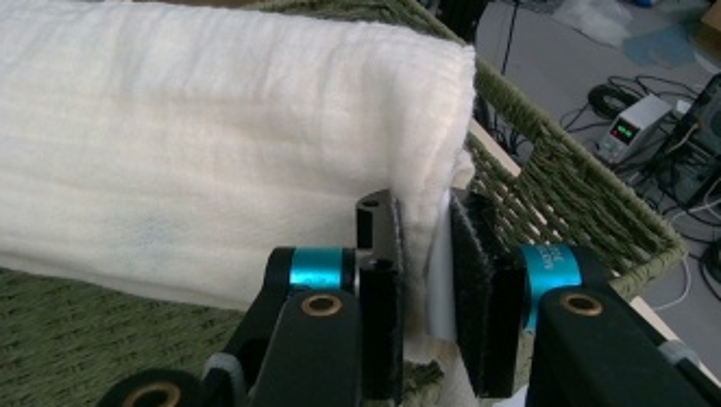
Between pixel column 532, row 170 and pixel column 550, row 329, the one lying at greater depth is pixel column 532, row 170.
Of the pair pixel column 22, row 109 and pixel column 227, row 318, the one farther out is pixel column 227, row 318.
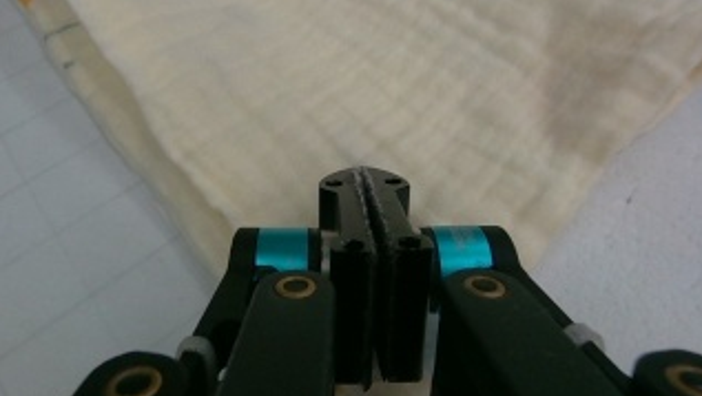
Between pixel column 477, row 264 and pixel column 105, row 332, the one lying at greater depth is pixel column 105, row 332.
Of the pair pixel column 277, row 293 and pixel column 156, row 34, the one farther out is pixel column 156, row 34.
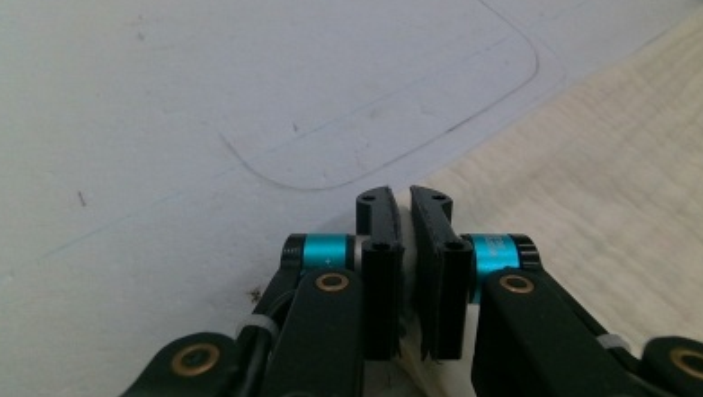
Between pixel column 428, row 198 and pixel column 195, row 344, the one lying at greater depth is pixel column 428, row 198.
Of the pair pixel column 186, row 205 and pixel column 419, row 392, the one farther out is pixel column 186, row 205.
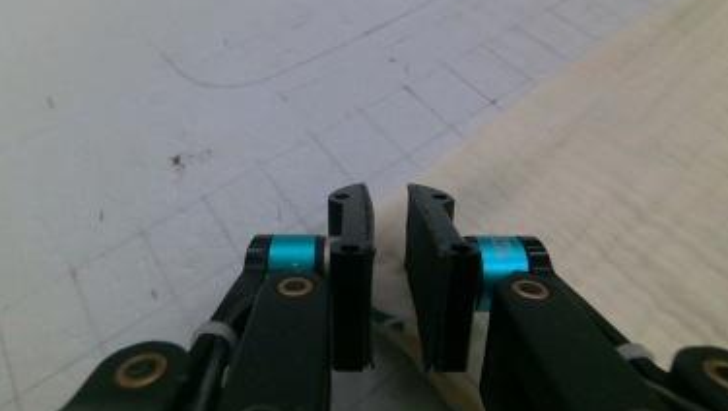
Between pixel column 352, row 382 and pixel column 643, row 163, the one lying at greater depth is pixel column 643, row 163.
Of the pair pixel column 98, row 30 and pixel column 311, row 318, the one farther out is pixel column 98, row 30.
